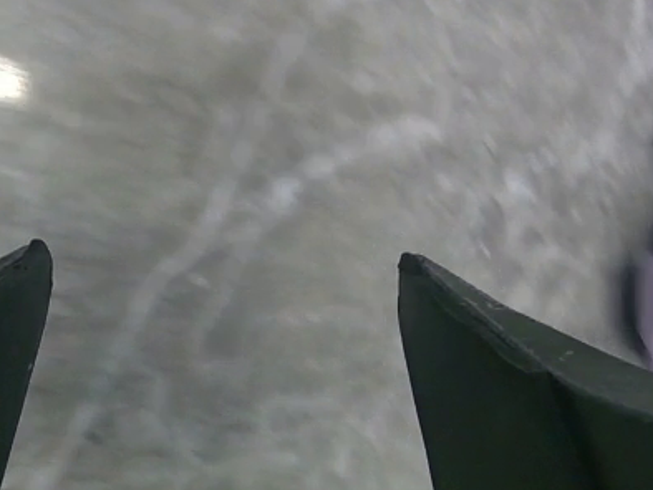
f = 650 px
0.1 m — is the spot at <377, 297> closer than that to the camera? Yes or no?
No.

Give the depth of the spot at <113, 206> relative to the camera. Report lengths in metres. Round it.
0.26 m.

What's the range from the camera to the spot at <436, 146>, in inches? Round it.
13 in.

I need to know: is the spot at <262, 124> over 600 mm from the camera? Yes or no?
No.

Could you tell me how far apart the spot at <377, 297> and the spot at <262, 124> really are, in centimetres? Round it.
10 cm.

